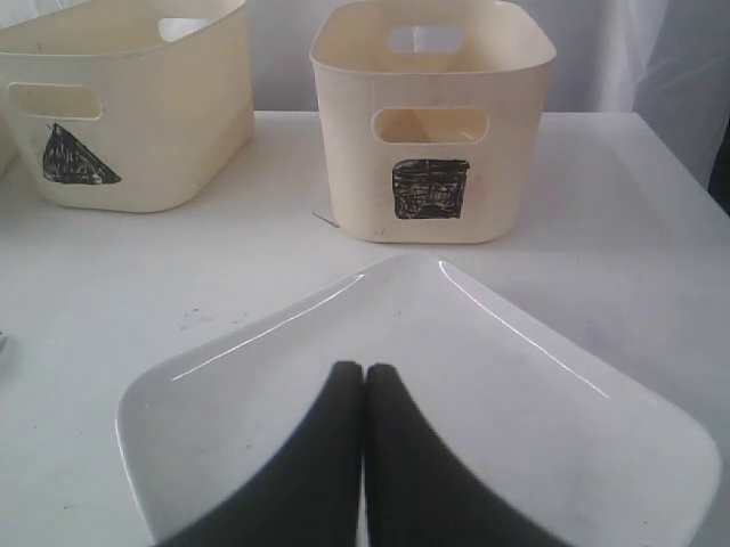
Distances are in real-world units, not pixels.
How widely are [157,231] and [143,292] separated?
3.52 inches

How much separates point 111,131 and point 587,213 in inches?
16.04

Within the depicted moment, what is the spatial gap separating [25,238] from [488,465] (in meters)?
0.437

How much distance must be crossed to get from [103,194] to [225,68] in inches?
6.42

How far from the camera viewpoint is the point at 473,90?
1.175 ft

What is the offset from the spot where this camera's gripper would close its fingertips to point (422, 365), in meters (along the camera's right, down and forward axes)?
(0.037, 0.041, 0.231)

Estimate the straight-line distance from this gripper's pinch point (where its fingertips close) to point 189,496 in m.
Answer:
0.210

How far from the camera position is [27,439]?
0.321m

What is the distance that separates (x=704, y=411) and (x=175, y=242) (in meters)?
0.404

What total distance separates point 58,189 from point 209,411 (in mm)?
311

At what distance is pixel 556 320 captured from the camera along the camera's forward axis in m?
0.382

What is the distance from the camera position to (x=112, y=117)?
44.7 cm

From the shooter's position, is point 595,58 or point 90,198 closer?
point 90,198

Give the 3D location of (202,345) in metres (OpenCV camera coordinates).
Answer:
(-0.102, 0.062, 0.357)

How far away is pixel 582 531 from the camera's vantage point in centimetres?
26.3

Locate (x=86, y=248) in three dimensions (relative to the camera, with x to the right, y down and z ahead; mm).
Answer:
(-237, 0, 484)

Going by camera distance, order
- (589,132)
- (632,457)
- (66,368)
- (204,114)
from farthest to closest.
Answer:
1. (589,132)
2. (204,114)
3. (66,368)
4. (632,457)

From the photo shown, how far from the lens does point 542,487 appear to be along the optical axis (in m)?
0.282

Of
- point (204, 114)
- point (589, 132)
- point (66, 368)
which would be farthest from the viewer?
point (589, 132)

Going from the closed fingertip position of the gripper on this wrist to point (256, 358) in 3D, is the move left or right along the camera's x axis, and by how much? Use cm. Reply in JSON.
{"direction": "left", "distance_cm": 6.9}

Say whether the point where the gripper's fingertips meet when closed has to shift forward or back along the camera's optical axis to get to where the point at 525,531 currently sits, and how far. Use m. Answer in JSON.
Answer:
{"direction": "back", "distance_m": 0.058}

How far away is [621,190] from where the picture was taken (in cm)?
52.5

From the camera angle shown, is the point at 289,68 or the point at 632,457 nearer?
the point at 632,457

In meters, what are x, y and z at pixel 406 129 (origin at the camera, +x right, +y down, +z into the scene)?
(0.044, -0.122, 0.572)

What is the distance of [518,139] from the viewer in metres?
0.390

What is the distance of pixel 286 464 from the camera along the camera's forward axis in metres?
0.077

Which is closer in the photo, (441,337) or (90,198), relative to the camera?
(441,337)
